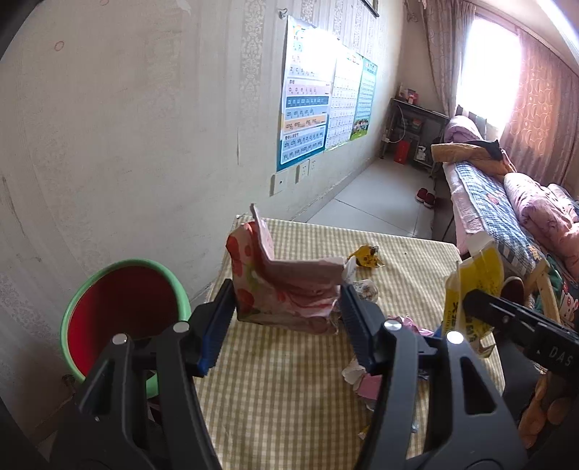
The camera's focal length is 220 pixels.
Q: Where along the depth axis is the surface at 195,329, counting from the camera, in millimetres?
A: 75 mm
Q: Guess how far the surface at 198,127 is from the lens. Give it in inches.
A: 18.3 in
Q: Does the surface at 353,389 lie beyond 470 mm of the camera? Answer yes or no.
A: no
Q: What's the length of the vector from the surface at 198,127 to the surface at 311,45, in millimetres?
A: 557 mm
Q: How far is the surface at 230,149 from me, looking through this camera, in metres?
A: 0.587 m
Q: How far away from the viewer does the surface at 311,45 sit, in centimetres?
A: 62.4 cm
